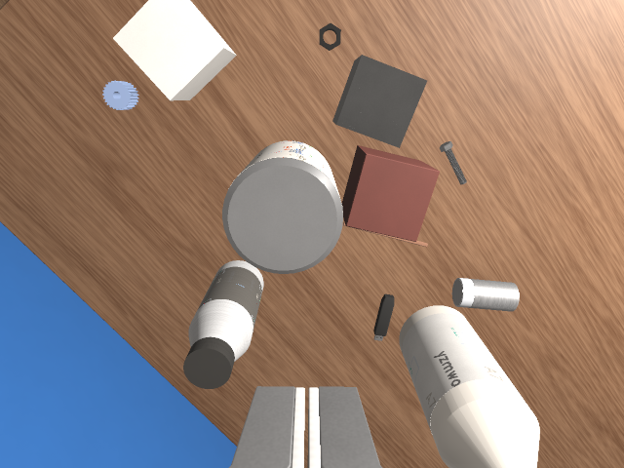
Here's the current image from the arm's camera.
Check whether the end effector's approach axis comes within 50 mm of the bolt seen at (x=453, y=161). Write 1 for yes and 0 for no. 0
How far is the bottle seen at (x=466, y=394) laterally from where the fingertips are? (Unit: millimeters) right 106
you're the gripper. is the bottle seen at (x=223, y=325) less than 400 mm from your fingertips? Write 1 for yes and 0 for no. 1
